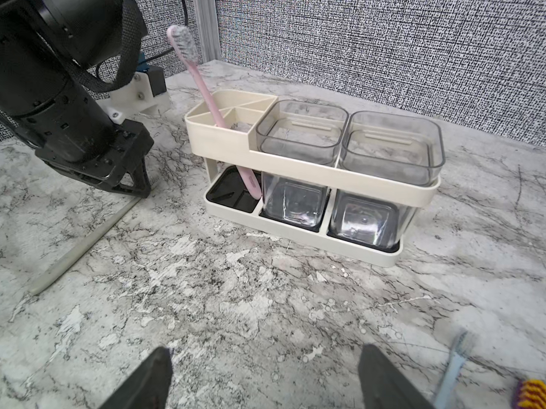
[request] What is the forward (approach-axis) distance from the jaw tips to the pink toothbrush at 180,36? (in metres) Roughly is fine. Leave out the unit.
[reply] 0.15
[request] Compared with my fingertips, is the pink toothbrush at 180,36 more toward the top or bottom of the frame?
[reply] top
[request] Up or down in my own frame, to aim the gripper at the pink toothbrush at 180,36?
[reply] up
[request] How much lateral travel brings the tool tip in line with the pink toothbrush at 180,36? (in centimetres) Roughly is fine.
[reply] 6 to the left
